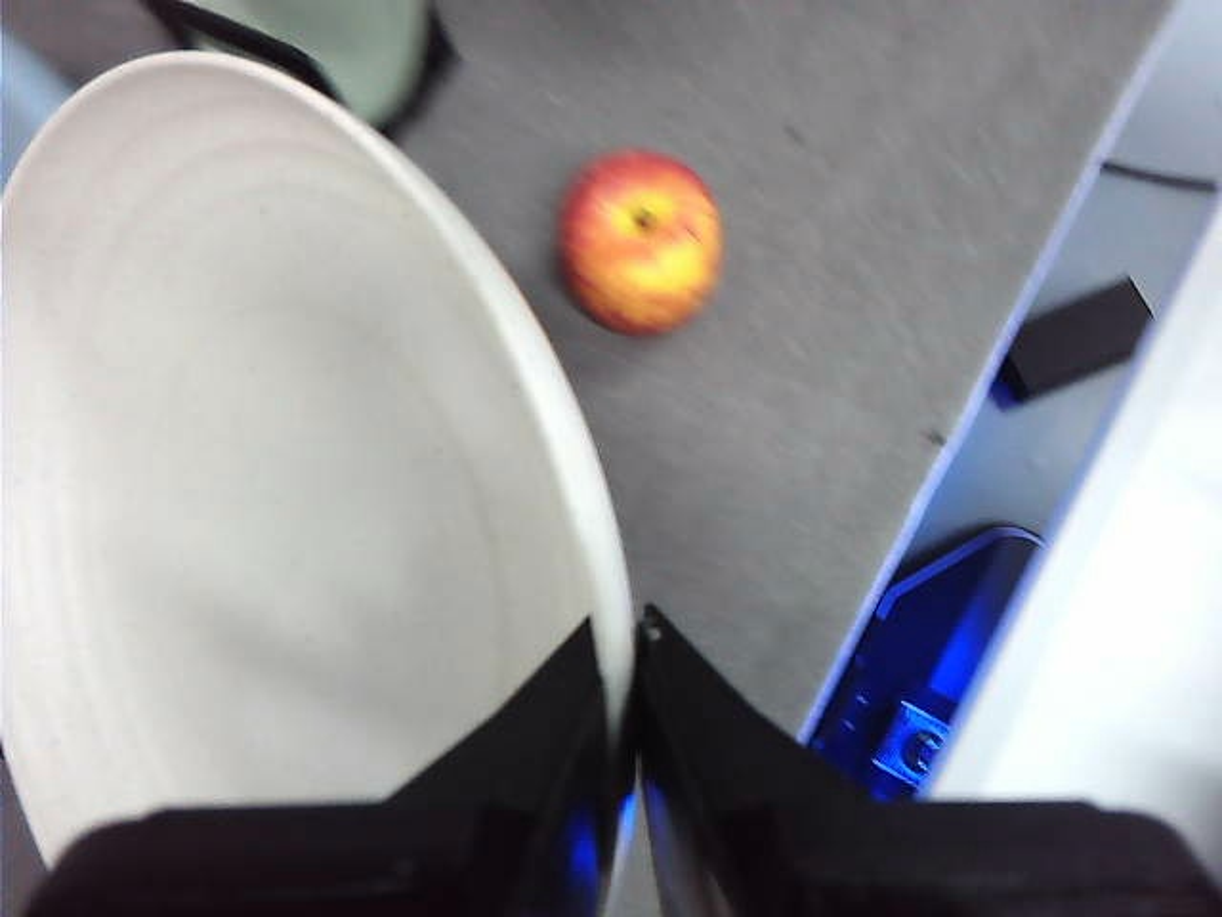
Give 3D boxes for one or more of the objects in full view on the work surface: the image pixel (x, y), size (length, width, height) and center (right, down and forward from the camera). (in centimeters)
1. red yellow apple: [640, 232], [6.8, 6.4, 7.1], [1.7, -8.3, 37.7] cm

